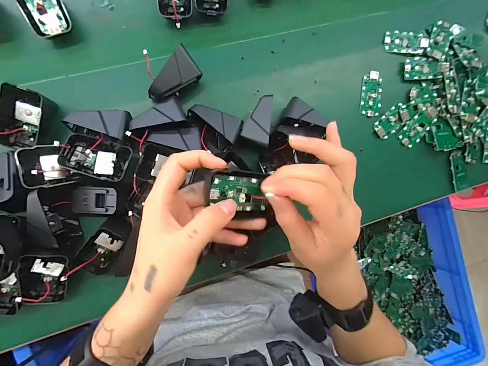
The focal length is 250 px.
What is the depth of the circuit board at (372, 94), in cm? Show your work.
Opposite edges: (373, 70), (369, 117)
Actual span ≈ 6.9 cm
Apparent span = sqrt((373 - 369)^2 + (117 - 70)^2) = 47 px
Distance from the camera = focal length * actual span / apparent span = 250 * 6.9 / 47 = 36.7 cm
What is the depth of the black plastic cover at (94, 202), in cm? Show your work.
Opposite edges: (71, 199), (117, 201)
Actual span ≈ 5.3 cm
Apparent span = sqrt((117 - 71)^2 + (201 - 199)^2) = 46 px
Distance from the camera = focal length * actual span / apparent span = 250 * 5.3 / 46 = 28.8 cm
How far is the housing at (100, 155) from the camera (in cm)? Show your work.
Opposite edges: (63, 146), (127, 166)
Actual span ≈ 7.6 cm
Apparent span = sqrt((127 - 63)^2 + (166 - 146)^2) = 67 px
Distance from the camera = focal length * actual span / apparent span = 250 * 7.6 / 67 = 28.4 cm
